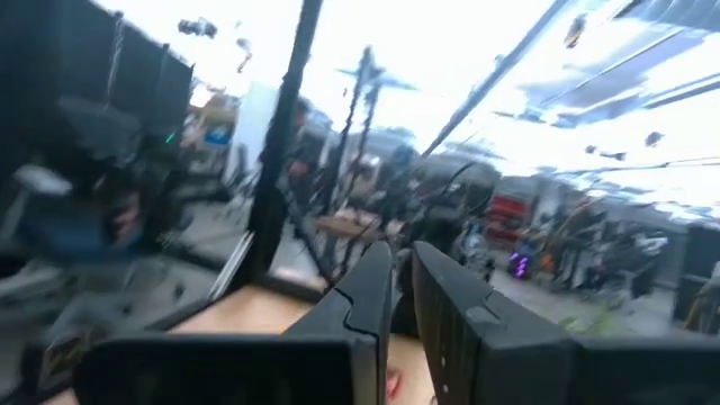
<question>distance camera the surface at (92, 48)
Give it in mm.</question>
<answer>I'd say 2301 mm.</answer>
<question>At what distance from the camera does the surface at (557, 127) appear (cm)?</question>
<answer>The camera is 493.1 cm from the surface at (557, 127).</answer>
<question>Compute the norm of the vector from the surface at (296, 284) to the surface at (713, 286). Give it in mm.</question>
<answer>They're about 4761 mm apart.</answer>
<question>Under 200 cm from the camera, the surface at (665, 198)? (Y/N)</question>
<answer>N</answer>
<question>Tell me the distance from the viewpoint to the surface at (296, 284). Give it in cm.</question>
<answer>I'd say 81.4 cm.</answer>
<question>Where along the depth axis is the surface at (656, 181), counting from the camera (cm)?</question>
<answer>Close to 468.4 cm.</answer>
